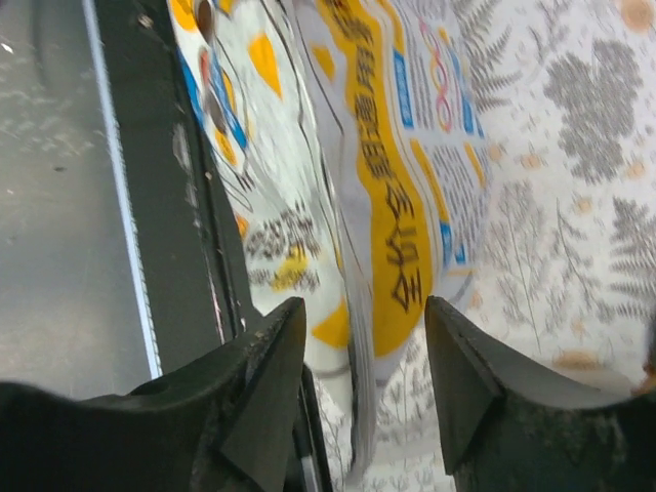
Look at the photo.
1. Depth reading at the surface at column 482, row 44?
It's about 39 cm away.
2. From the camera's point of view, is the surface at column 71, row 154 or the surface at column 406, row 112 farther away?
the surface at column 71, row 154
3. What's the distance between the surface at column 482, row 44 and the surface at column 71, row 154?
approx 39 cm
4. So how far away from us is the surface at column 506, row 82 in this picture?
The depth is 39 cm.
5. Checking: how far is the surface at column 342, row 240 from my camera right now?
15 cm, roughly.
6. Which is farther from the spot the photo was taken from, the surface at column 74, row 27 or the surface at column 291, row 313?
The more distant is the surface at column 74, row 27.
